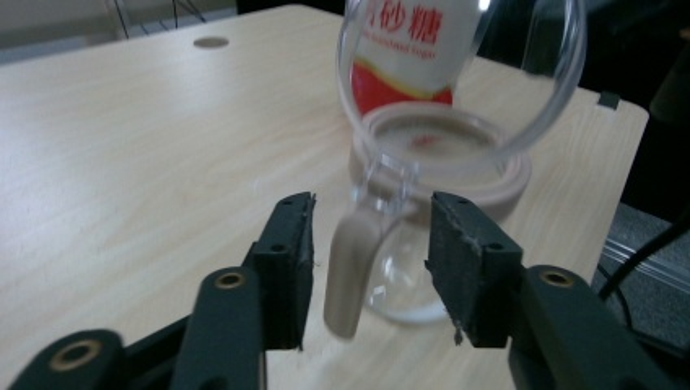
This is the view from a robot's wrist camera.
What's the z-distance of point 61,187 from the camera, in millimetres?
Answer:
251 mm
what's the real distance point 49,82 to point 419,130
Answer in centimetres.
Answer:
40.1 cm
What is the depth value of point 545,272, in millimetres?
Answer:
73 mm
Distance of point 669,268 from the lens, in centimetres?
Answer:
102.6 cm
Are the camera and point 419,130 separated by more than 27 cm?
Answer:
no
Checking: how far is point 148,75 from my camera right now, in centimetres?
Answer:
39.3 cm
